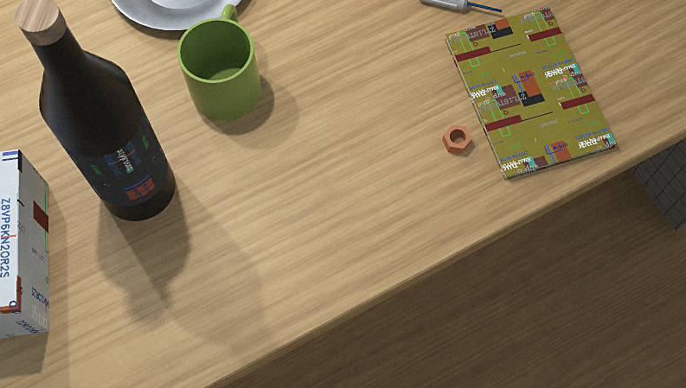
1. Can you tell if the book at (528, 92) is closer to the camera than the bottle at (97, 117)? Answer yes or no.
No
2. How far does the camera sit from the mug at (220, 60)?
About 90.6 cm
3. Along the viewing direction, how far away is the surface at (480, 46)?
About 90.5 cm
4. Is the surface at (387, 73) in excess of 39 cm from the lens? Answer yes or no.
Yes
